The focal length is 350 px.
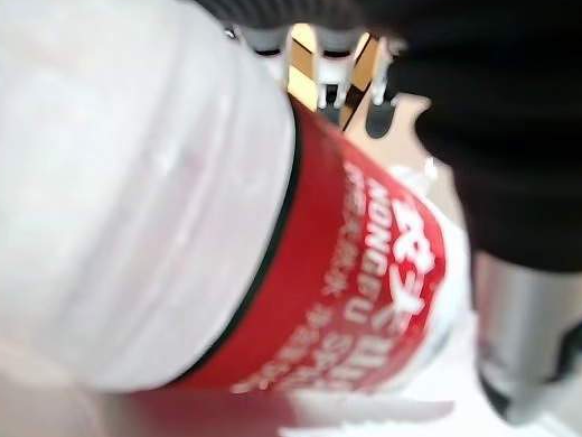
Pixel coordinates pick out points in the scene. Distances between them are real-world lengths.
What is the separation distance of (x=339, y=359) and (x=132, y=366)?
4.6 cm

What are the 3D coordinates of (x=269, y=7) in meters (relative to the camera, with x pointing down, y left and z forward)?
(-0.042, 0.004, 0.074)

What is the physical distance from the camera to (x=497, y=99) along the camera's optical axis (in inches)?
1.84

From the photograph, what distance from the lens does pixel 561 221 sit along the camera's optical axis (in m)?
0.051

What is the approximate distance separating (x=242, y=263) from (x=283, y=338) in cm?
2.1

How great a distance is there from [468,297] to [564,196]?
0.053 metres

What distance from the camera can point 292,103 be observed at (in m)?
0.077

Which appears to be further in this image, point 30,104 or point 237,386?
point 237,386

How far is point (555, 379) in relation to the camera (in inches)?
2.83

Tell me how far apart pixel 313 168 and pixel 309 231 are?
0.013m

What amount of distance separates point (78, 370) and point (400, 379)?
0.263ft

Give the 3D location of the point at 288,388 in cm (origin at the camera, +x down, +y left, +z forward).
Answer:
(4.4, 0.1, 8.8)

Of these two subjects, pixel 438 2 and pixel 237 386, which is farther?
pixel 237 386

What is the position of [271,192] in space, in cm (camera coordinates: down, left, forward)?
(-0.5, 0.4, 6.9)

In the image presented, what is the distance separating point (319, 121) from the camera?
8.4cm

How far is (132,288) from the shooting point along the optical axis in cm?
5.9

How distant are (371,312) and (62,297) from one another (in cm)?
6.1

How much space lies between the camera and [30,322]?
0.191ft

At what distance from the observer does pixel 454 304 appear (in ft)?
0.312

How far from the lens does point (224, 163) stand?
0.063 meters
